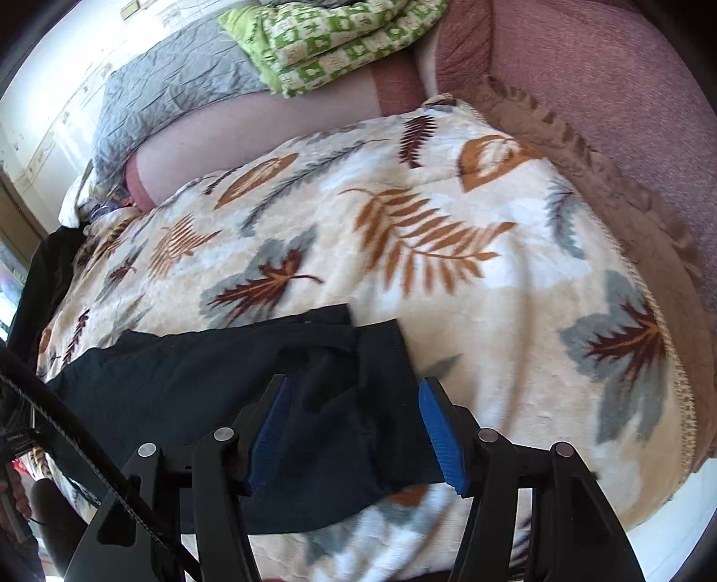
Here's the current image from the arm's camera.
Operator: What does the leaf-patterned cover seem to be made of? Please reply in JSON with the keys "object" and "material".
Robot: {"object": "leaf-patterned cover", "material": "soft fabric"}
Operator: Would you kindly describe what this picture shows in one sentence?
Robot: A two-fingered gripper is held over a dark garment lying on a leaf-patterned cover, with folded bedding and a pinkish upholstered backrest behind it.
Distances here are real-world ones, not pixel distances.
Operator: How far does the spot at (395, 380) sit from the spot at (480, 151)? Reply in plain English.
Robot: A string stretched from the spot at (480, 151) to the spot at (395, 380) would measure 31.6 cm.
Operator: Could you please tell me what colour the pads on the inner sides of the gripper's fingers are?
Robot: The pads on the gripper's fingers are blue.
